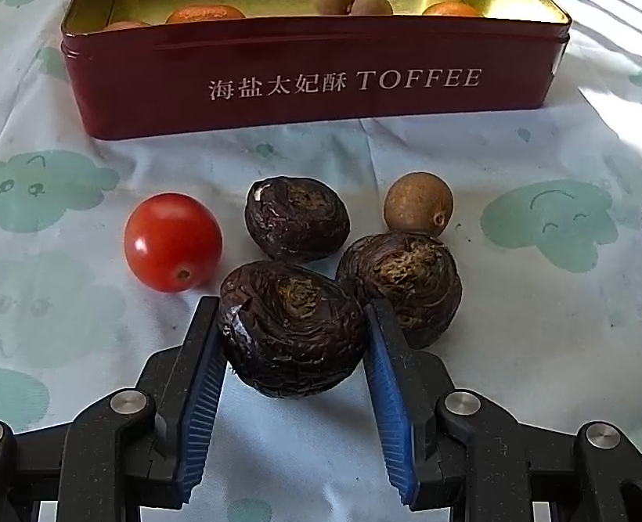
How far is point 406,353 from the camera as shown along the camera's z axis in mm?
96

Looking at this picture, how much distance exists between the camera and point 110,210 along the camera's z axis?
0.166m

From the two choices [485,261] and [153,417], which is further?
[485,261]

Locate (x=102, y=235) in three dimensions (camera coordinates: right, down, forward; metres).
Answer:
(-0.077, -0.007, 0.159)

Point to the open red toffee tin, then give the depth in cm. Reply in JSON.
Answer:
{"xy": [150, 95], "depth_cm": 17.3}

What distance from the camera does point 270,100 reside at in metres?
0.189

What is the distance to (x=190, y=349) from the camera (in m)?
0.095

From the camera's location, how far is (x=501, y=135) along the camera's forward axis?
0.211 metres

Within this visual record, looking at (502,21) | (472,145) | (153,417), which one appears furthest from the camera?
(472,145)

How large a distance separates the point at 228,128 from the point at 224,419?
12.2 cm

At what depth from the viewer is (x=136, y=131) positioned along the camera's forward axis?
18.5cm

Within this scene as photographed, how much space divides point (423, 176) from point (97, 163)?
0.418 feet

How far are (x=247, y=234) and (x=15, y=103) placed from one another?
0.468 ft

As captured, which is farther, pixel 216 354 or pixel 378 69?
pixel 378 69

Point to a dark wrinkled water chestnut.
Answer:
(291, 345)

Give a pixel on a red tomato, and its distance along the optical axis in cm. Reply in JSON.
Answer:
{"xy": [174, 241], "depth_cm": 13.5}

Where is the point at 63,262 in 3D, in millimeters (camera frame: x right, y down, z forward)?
(-89, 3, 151)

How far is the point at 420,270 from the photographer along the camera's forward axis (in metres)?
0.132

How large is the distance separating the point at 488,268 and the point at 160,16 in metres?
0.228

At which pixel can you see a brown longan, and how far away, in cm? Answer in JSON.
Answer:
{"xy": [418, 204], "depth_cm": 15.6}

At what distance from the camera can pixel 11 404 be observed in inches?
4.79
